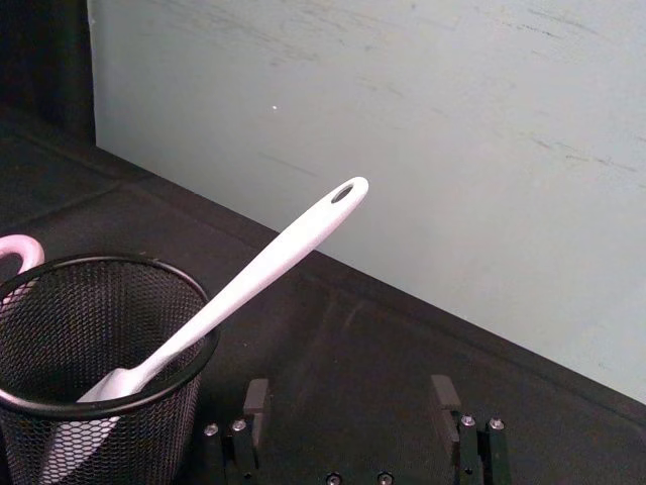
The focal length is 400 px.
1. how far the spot at (105, 137) from the spot at (530, 448)
A) 0.30m
B) 0.17m
C) 0.96m
D) 0.54m
C
2. depth from camera for the spot at (126, 19)
A) 0.75m
B) 1.40m
A
3. What's the depth to the spot at (30, 218)?
A) 0.35m
B) 0.19m
C) 0.10m
D) 0.06m
A
4. I need to know if the spot at (576, 392) is closer than 0.5m to the camera.
A) Yes
B) No
A
